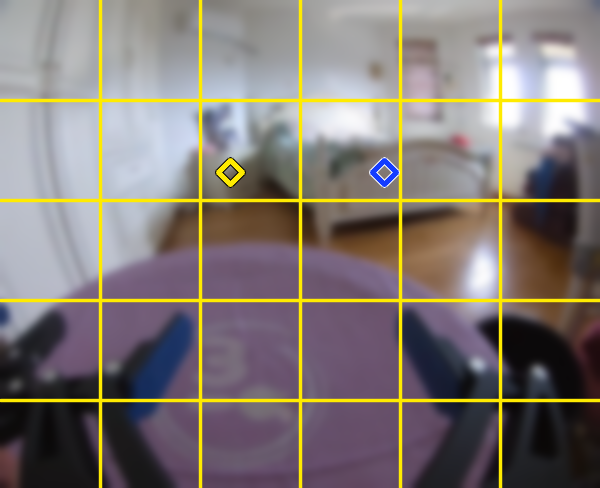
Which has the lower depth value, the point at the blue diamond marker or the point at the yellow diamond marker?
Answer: point at the blue diamond marker
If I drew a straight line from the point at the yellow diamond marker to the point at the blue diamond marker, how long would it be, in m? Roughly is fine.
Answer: 1.6
